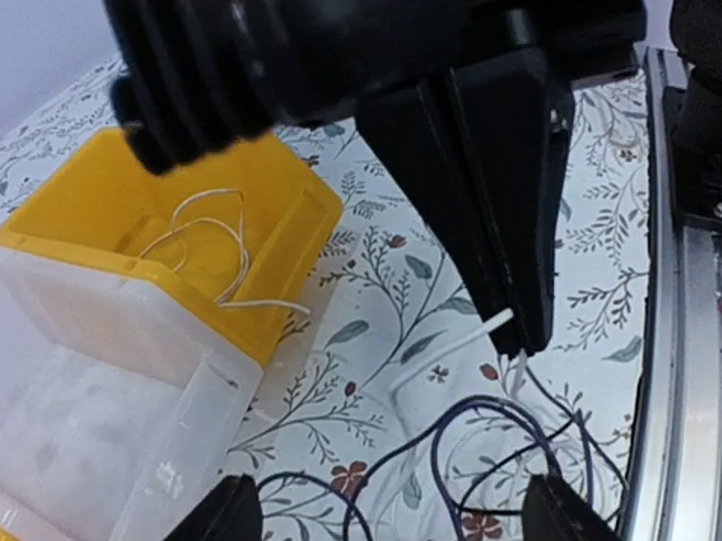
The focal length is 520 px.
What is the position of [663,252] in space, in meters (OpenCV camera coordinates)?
(0.191, -0.009, 0.288)

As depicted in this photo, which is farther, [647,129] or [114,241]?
[647,129]

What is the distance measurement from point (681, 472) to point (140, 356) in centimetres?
27.4

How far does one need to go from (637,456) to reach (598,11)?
0.642ft

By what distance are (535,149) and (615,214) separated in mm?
246

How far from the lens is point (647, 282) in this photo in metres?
0.275

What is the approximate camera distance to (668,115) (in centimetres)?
38.5

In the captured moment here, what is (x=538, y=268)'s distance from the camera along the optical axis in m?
0.124

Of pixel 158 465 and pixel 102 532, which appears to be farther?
pixel 102 532

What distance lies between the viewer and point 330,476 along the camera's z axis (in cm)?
22.5

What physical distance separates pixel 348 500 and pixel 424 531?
3.6 cm

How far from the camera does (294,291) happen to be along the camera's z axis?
0.266m

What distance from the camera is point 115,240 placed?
13.65 inches

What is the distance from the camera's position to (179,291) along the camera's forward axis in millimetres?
218

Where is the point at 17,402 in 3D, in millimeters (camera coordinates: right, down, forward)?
(-211, 83, 264)

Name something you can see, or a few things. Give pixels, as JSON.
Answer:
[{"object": "cables", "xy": [542, 443]}, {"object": "thin white cable", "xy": [214, 247]}]

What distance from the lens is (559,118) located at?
11.4 centimetres

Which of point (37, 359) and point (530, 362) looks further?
point (37, 359)
